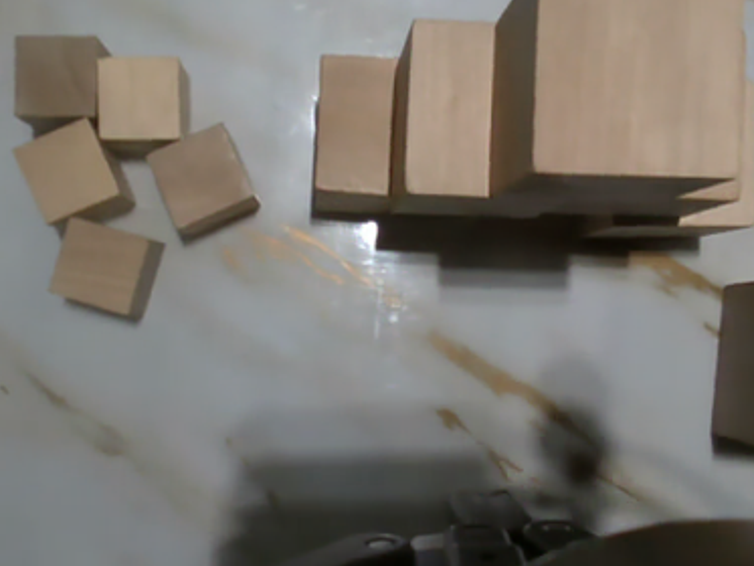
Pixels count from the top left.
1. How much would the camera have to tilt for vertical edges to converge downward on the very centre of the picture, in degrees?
Around 4°.
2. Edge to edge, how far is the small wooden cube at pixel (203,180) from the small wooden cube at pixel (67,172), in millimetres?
Around 11 mm.
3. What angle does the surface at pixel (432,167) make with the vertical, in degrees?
Around 87°.
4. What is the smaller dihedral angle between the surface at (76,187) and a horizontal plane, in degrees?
Around 2°.
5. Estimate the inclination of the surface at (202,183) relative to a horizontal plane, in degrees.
Around 1°.
